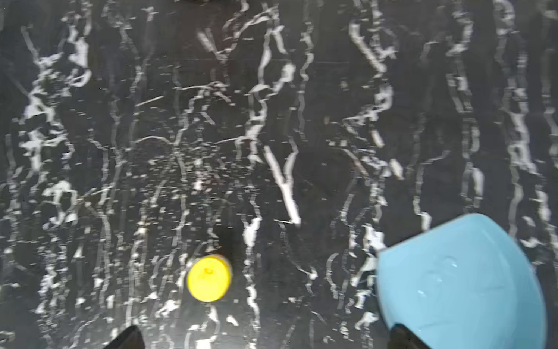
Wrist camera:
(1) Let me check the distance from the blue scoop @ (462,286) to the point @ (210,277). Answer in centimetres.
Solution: The distance is about 23.6 cm.
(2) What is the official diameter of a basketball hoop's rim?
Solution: A regulation basketball rim is 18 inches (about 46 cm) across on the inside.
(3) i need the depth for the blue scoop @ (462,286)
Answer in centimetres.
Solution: Looks like 24.0 cm.
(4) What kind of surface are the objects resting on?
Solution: A black marble-patterned surface with white veins
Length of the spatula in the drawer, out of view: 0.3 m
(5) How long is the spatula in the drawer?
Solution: 0.3 m
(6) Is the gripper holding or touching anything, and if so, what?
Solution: It doesn't appear to be holding anything.
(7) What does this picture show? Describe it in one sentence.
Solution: A small round yellow object and a light blue plastic item, partly cut off at the edge, lie on a black surface with white marble-like veins.
